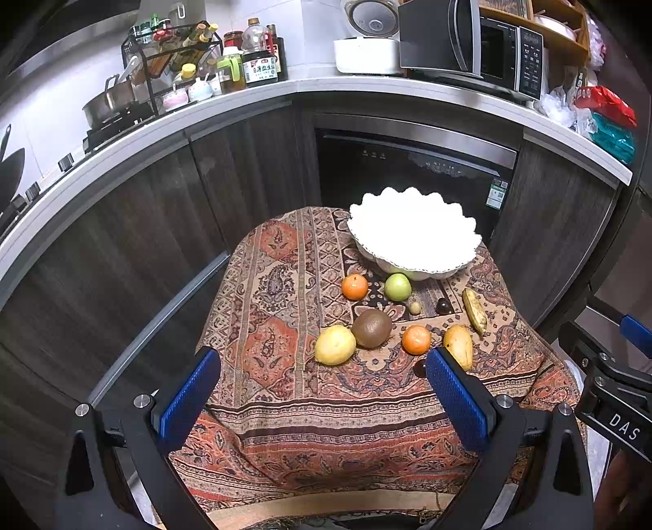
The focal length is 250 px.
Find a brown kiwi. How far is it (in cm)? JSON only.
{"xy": [372, 328], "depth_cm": 35.6}
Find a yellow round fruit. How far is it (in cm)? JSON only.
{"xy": [336, 343], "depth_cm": 33.8}
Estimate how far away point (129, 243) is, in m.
0.393
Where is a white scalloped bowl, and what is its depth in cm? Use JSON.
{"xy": [397, 230], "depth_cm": 56.1}
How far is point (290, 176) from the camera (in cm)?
76.8
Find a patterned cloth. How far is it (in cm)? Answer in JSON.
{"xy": [286, 425], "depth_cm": 29.9}
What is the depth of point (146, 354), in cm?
50.1
